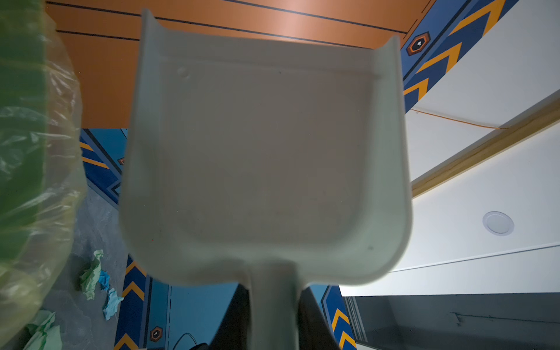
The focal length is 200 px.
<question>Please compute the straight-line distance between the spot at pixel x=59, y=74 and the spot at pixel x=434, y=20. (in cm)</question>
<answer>Roughly 54.7 cm.</answer>
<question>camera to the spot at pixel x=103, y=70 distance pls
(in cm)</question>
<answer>Roughly 35.2 cm.</answer>
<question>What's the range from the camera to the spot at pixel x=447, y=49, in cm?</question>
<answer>Roughly 43.1 cm.</answer>
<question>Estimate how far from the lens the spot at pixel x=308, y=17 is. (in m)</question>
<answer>Roughly 0.339 m.</answer>
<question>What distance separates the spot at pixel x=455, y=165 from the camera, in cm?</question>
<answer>Roughly 85.1 cm.</answer>
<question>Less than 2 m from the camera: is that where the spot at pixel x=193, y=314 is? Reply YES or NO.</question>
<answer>YES.</answer>
